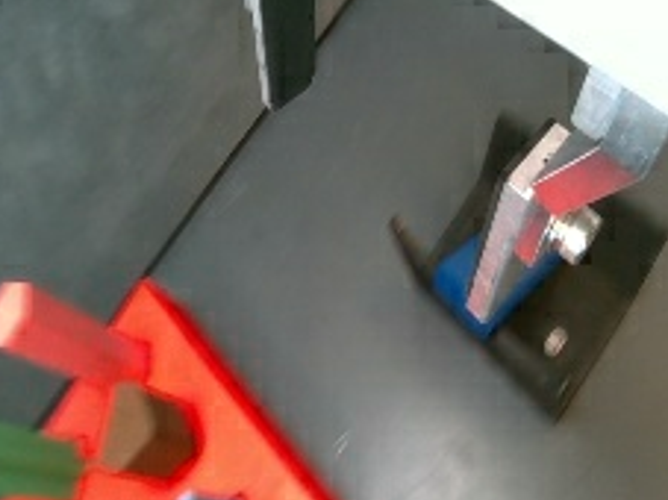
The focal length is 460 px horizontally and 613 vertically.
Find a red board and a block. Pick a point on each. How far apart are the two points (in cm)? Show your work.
Red board: pixel (242, 454), depth ≈ 29.8 cm
Block: pixel (148, 433), depth ≈ 26.8 cm
Gap across the image ≈ 5.2 cm
Depth gap = 29.8 − 26.8 = 3.0 cm
Distance = √(gap across the image² + depth gap²) = √(5.2² + 3.0²) = 6.0 cm
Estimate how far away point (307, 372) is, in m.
0.356
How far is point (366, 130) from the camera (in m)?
0.406
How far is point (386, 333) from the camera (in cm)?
34.3
